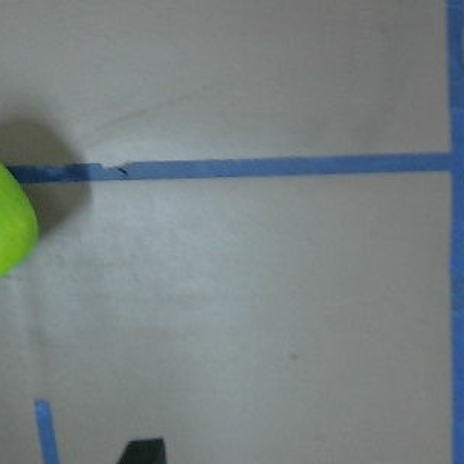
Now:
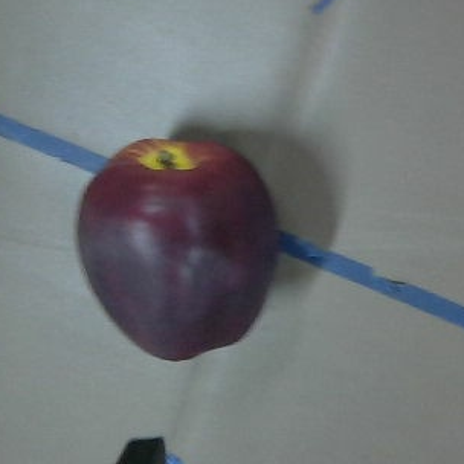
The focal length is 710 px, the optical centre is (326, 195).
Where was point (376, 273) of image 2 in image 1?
[106, 166]
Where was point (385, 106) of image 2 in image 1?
[43, 34]
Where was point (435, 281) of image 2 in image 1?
[148, 151]
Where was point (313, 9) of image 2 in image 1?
out of view
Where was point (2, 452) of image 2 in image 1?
out of view
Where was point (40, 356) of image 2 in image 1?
out of view
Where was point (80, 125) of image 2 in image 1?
out of view
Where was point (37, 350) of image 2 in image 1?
out of view
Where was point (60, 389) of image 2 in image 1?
out of view
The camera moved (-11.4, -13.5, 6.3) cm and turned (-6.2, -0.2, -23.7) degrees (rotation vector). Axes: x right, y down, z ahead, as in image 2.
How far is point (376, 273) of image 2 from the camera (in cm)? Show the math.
Match in image 1: (106, 166)
Lens distortion: small
Corrected for the turn = (106, 166) rotated by (6.2, 0.2, 23.7) degrees = (151, 3)
Parallax in y = 3 - 273 = -270 px
Pixels from centre = 3 - 195 = -192 px
Depth = (focal length * move down - pixels from centre * move ahead) / parallax = (710 * (-13.5) - (-192) * 6.3) / (-270) = (-9585 - (-1209.6)) / (-270) = -8375.4 / (-270) = 31.0 cm
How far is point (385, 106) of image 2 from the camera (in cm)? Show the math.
Match in image 1: (43, 34)
Lens distortion: small
Corrected for the turn = (43, 34) rotated by (6.2, 0.2, 23.7) degrees = (143, -152)
Parallax in y = -152 - 106 = -258 px
Pixels from centre = -152 - 195 = -347 px
Depth = (focal length * move down - pixels from centre * move ahead) / parallax = (710 * (-13.5) - (-347) * 6.3) / (-258) = (-9585 - (-2186.1)) / (-258) = -7398.9 / (-258) = 28.7 cm
